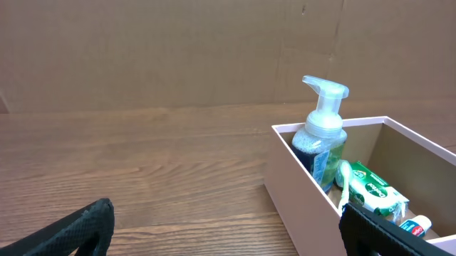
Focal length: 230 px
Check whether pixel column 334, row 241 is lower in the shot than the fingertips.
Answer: Yes.
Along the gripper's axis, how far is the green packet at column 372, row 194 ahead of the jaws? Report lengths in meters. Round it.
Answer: Around 0.17 m.
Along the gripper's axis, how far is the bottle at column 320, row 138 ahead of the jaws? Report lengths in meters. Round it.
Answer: Around 0.17 m.
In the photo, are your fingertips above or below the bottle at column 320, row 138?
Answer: Below.
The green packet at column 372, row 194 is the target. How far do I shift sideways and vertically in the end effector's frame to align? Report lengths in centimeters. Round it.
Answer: 19 cm to the right and 14 cm down.
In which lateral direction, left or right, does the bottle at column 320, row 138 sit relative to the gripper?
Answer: Right.
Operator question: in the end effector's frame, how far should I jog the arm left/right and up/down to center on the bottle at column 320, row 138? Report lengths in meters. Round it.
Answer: 0.11 m to the right and 0.06 m down.
